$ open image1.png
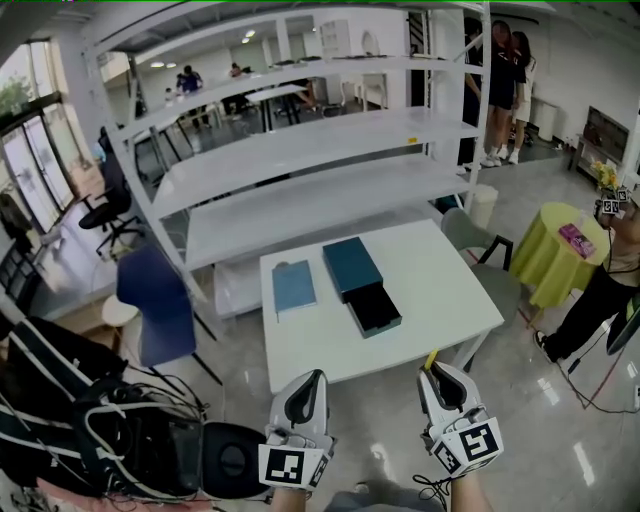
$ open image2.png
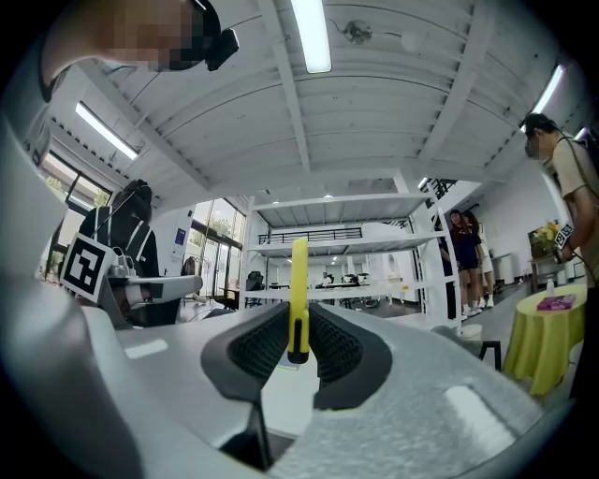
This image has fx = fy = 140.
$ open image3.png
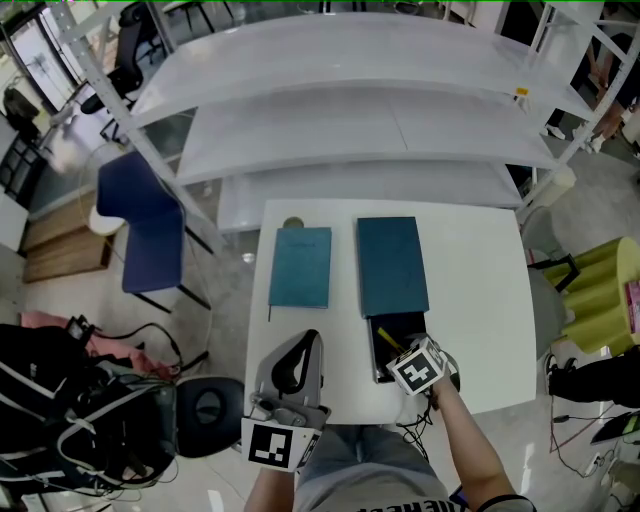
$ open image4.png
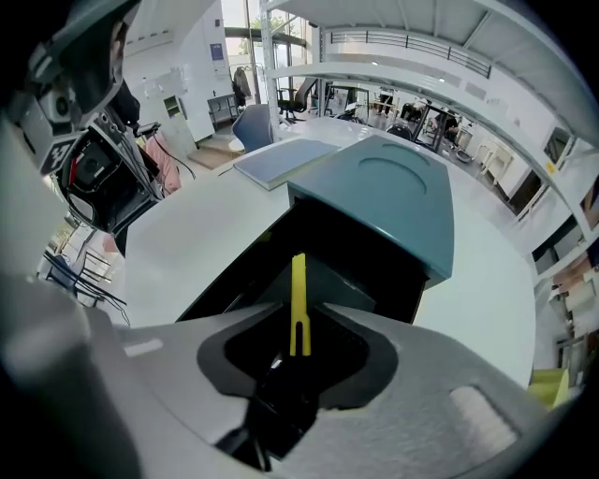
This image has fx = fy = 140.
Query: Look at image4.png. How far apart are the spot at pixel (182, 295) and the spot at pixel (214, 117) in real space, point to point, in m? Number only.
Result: 4.52
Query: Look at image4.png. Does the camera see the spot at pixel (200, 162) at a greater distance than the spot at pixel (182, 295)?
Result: Yes
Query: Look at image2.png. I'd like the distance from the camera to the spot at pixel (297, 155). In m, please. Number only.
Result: 1.88
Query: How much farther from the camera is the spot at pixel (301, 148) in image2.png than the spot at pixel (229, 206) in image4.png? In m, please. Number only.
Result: 1.34
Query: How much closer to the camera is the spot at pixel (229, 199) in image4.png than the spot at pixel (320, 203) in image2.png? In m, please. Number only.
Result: 0.99
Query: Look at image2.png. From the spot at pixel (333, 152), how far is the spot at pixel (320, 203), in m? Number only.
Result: 1.10
